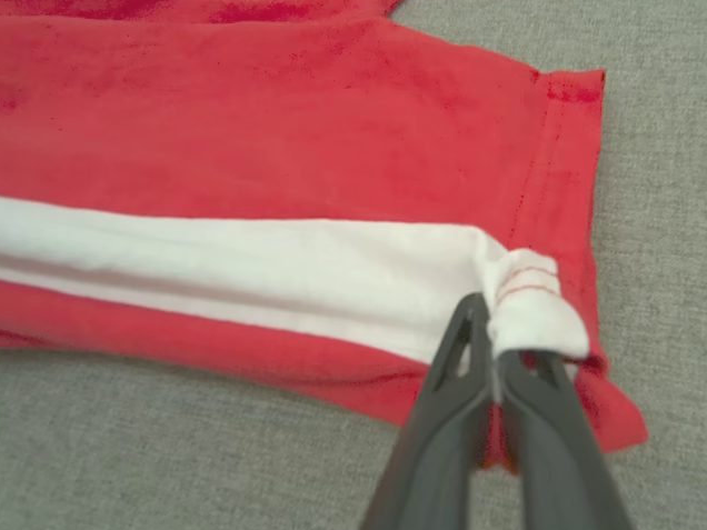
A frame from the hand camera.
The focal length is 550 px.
Comparing the spot at column 103, row 177 with the spot at column 18, row 88, the object at greater depth is the spot at column 18, row 88.
From where the picture was taken, the spot at column 242, row 385 is about 16.8 centimetres away.
Out of the spot at column 499, row 498 and the spot at column 334, row 338, closest to the camera is the spot at column 499, row 498.
The spot at column 76, row 299 and the spot at column 18, row 88 sit about 10.9 centimetres from each other.
Measured from the camera, the spot at column 267, row 481 is 15.2 centimetres away.
The spot at column 76, row 299 lies at roughly 18.6 centimetres from the camera.
A string stretched from the spot at column 103, row 177 to the spot at column 334, row 338 would measure 10.1 centimetres.
